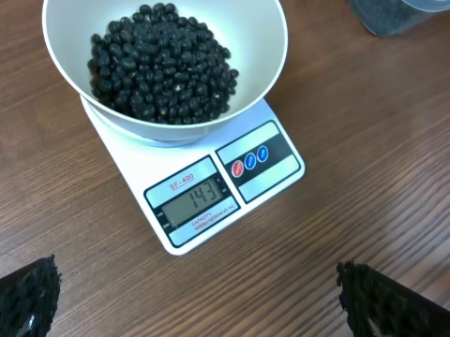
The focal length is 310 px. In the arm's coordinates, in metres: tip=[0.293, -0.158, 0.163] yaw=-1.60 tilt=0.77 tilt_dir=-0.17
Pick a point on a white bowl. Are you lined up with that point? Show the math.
White bowl: at (247, 23)
Going straight down, the gripper lands at: (178, 268)
Gap right in the picture ≈ 0.044 m
Gap up in the picture ≈ 0.190 m
Picture right, in the arm's axes = (cos(yaw), sin(yaw)) = (cos(-1.60), sin(-1.60)) = (-0.029, -1.000)
Picture up, in the arm's axes = (-sin(yaw), cos(yaw)) = (1.000, -0.029)
Move = gap right × picture right + gap up × picture up = 0.044 × (-0.029, -1.000) + 0.190 × (1.000, -0.029) = (0.189, -0.050) m
New position = tip + move = (0.293, -0.158) + (0.189, -0.050) = (0.482, -0.208) m
Distance to move = √(0.189² + (-0.050)²) = 0.196 m
Lined up (within 0.02 m)? 0.196 ≥ 0.02, so no
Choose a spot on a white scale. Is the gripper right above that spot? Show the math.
White scale: at (201, 182)
Going straight down, the gripper lands at: (178, 268)
Gap right in the picture ≈ 0.016 m
Gap up in the picture ≈ 0.072 m
Picture right, in the arm's axes = (cos(yaw), sin(yaw)) = (cos(-1.60), sin(-1.60)) = (-0.029, -1.000)
Picture up, in the arm's axes = (-sin(yaw), cos(yaw)) = (1.000, -0.029)
Move = gap right × picture right + gap up × picture up = 0.016 × (-0.029, -1.000) + 0.072 × (1.000, -0.029) = (0.072, -0.018) m
New position = tip + move = (0.293, -0.158) + (0.072, -0.018) = (0.365, -0.176) m
Distance to move = √(0.072² + (-0.018)²) = 0.074 m
Lined up (within 0.02 m)? 0.074 ≥ 0.02, so no
